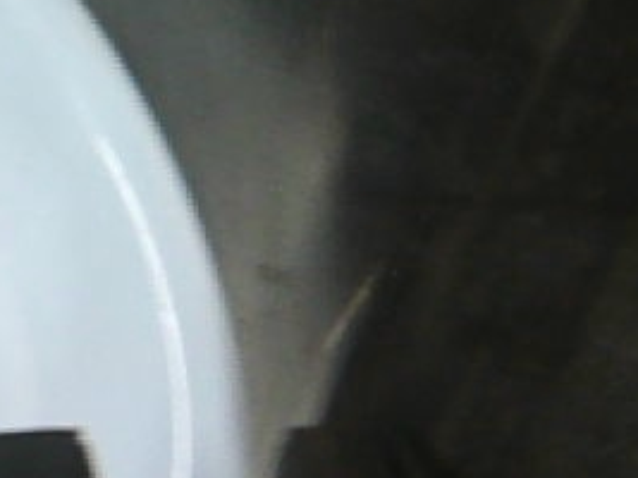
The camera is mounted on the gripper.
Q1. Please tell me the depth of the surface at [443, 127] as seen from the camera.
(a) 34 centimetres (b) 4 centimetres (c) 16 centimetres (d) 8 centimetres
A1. c

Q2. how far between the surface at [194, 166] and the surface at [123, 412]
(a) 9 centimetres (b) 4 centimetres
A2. b

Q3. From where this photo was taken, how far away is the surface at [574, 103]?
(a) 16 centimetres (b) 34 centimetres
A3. a

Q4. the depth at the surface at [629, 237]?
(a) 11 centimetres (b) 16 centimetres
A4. b

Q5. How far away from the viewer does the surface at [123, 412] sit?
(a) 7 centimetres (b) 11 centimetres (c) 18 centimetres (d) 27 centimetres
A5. c

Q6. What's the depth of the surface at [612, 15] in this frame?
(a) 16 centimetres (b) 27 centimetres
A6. a

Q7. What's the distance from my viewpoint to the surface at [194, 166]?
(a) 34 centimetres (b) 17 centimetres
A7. b

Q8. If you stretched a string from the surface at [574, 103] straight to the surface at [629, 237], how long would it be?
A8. 2 centimetres

